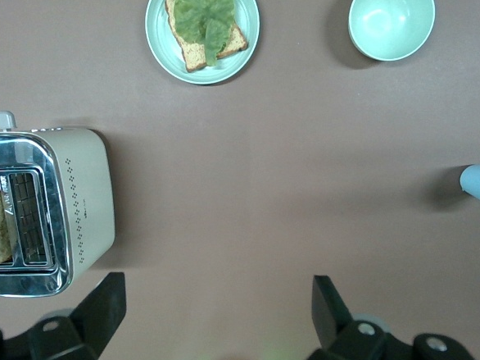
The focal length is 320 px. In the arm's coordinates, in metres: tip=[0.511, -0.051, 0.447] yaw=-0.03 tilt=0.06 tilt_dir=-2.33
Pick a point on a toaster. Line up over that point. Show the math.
Toaster: at (50, 172)
Spot straight below the gripper: (244, 172)
Gap right in the picture ~ -0.269 m
Gap up in the picture ~ 0.028 m
Picture right, in the arm's axes = (cos(yaw), sin(yaw)) = (cos(-0.03), sin(-0.03)) = (1.000, -0.030)
Picture up, in the arm's axes = (-sin(yaw), cos(yaw)) = (0.030, 1.000)
Move = gap right * picture right + gap up * picture up = -0.269 * (1.000, -0.030) + 0.028 * (0.030, 1.000) = (-0.268, 0.036) m
Target = tip + move = (0.511, -0.051) + (-0.268, 0.036) = (0.243, -0.015) m
Length of the move = sqrt((-0.268)**2 + 0.036**2) = 0.270 m
Already lined up (within 0.02 m)? 0.270 >= 0.02, so no
